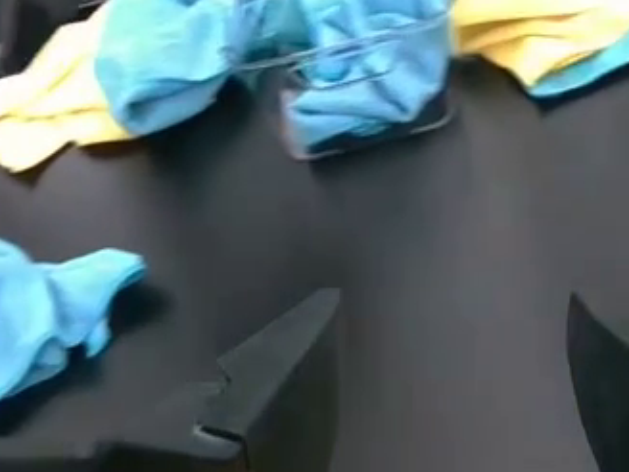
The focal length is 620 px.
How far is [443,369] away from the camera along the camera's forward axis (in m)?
0.365

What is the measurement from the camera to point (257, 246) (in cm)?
46.3

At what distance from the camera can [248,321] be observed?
0.427 meters

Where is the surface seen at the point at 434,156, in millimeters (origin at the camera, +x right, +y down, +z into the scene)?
(92, -61, 467)

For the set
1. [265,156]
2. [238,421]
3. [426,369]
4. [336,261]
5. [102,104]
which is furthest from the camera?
[102,104]

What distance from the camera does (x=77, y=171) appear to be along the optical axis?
57.6 cm

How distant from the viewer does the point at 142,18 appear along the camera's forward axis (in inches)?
23.54

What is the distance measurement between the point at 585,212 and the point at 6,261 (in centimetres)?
39.4

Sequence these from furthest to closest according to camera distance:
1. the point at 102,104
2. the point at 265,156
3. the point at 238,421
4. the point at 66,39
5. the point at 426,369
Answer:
the point at 66,39 → the point at 102,104 → the point at 265,156 → the point at 426,369 → the point at 238,421

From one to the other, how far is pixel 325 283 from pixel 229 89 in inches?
9.88

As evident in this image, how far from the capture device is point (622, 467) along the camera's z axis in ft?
0.269

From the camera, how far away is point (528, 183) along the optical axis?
16.77 inches

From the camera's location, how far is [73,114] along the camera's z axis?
60.5 centimetres

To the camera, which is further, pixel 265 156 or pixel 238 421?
pixel 265 156

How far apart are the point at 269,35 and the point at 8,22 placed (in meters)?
0.296

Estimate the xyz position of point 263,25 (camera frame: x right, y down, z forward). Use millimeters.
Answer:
(-45, -192, 570)

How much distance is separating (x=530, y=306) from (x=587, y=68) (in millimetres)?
217

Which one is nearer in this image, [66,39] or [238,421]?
[238,421]

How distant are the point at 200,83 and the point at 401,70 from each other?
0.184 m

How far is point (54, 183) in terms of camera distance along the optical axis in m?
0.576

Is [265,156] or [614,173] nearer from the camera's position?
[614,173]

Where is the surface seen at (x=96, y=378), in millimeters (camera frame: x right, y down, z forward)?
(-140, 93, 436)

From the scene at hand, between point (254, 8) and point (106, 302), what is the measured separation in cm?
29.4
